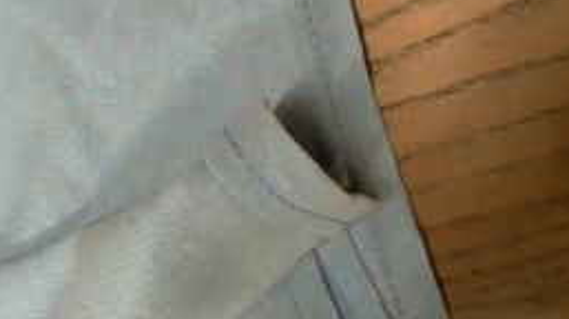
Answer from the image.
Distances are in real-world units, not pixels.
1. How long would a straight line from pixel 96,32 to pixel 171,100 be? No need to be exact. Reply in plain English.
Estimated: 1 inch.
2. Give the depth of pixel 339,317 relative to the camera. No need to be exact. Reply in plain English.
Depth: 6 inches.
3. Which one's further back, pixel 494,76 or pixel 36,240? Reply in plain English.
Pixel 36,240, by depth.
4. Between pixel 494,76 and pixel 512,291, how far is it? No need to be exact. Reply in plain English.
Somewhere around 2 inches.
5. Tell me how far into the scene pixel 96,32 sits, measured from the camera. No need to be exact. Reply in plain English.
Depth: 7 inches.
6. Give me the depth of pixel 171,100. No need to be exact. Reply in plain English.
Pixel 171,100 sits about 7 inches away.
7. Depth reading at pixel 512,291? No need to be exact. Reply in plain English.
It's 6 inches away.
